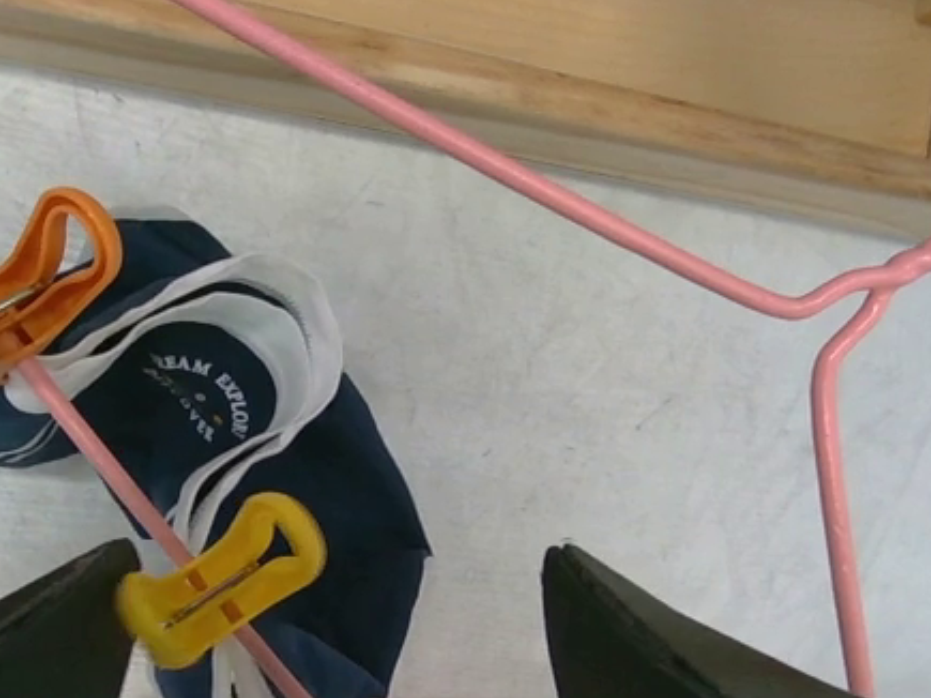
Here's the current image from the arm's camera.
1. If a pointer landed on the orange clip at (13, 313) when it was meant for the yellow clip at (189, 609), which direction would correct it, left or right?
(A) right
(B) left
A
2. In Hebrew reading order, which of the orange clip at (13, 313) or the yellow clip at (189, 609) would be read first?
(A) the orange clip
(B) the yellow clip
B
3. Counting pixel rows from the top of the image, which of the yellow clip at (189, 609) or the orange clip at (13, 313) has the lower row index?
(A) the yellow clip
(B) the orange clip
B
